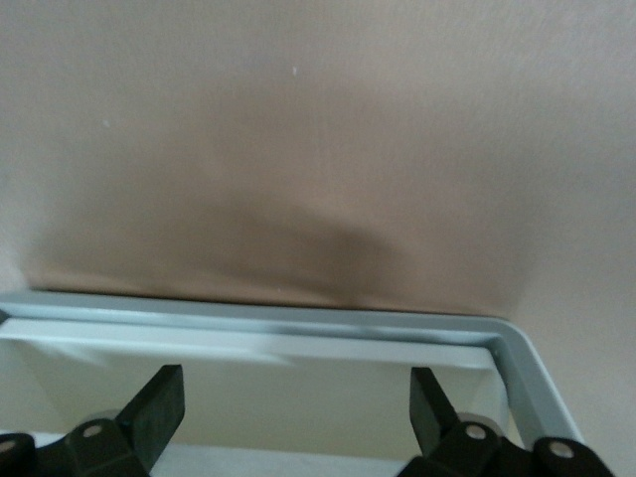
Does the point at x=324, y=256 or the point at x=307, y=79 sit farther from the camera?
1: the point at x=324, y=256
2: the point at x=307, y=79
=> 1
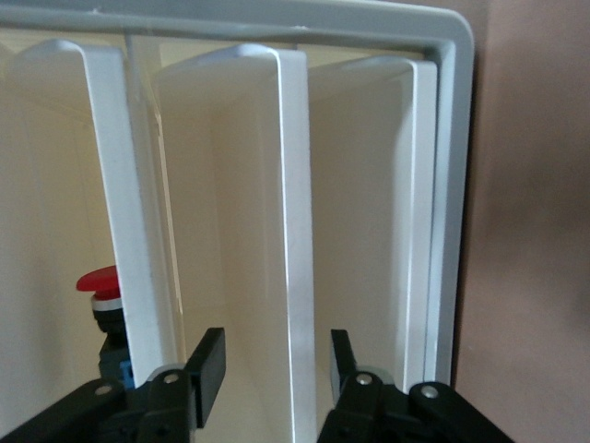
Does the point at x=145, y=222 or the point at x=199, y=198 sit farther from the camera?
1: the point at x=199, y=198
2: the point at x=145, y=222
=> 1
